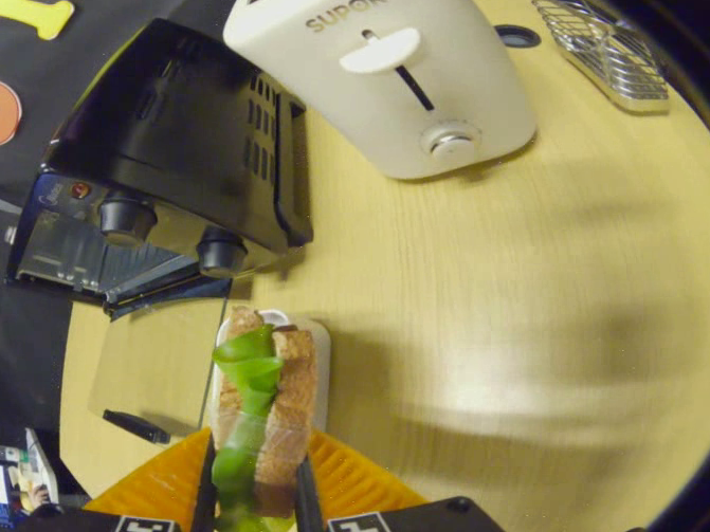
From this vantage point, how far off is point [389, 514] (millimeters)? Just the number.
66

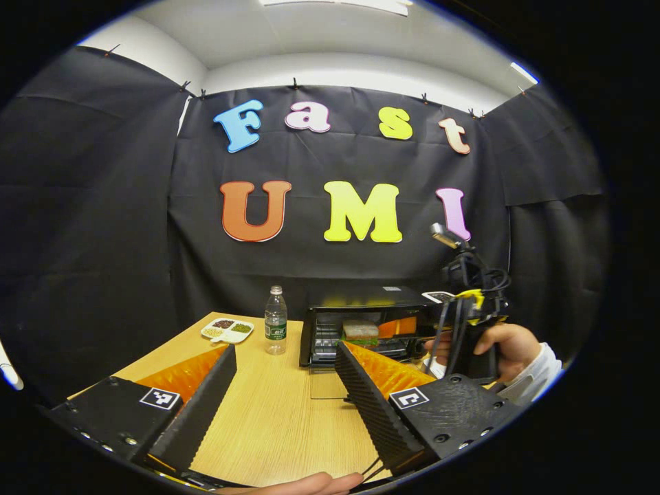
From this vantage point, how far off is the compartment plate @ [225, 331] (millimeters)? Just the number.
559

